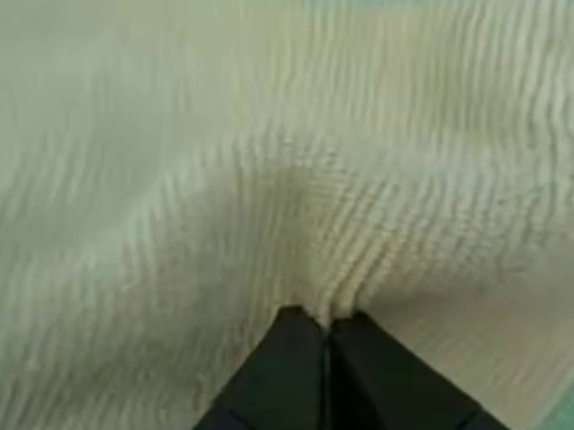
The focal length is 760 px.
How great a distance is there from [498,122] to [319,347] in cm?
4.7

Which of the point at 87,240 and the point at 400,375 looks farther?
the point at 87,240

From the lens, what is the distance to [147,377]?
0.106 m

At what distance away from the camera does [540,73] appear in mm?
117

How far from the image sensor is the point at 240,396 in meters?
0.077

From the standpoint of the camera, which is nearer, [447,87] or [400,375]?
[400,375]

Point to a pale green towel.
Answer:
[184,170]

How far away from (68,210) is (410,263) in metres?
0.052

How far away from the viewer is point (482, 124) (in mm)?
117

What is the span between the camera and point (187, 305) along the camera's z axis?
106mm

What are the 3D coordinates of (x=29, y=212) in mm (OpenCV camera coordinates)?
(-39, 0, 112)

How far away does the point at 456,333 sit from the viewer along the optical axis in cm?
11.0

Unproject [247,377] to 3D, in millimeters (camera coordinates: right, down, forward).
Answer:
(-4, 18, 82)

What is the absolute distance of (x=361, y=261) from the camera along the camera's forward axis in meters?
0.105

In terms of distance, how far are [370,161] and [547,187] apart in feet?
0.082

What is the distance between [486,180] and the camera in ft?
0.357
